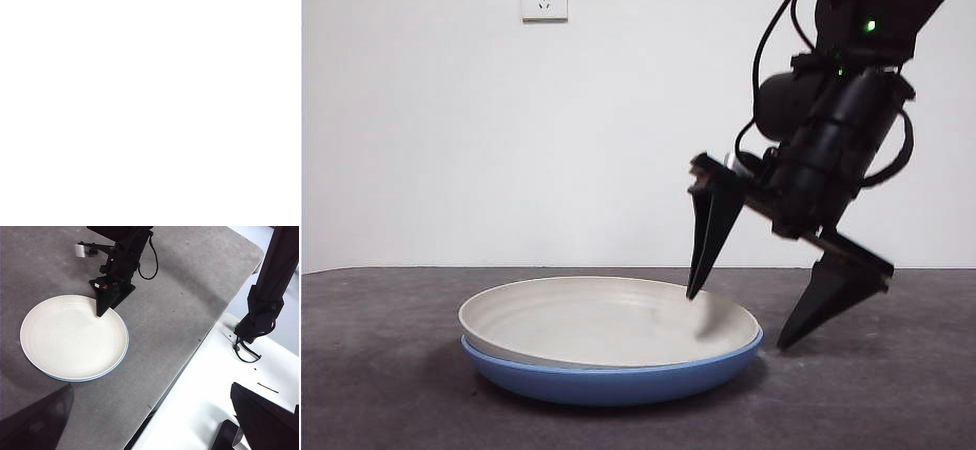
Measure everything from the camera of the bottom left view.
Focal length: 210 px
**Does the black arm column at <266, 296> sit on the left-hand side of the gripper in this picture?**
nope

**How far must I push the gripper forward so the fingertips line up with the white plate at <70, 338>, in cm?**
32.3

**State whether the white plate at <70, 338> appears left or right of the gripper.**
left

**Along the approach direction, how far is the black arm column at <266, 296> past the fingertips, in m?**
0.368

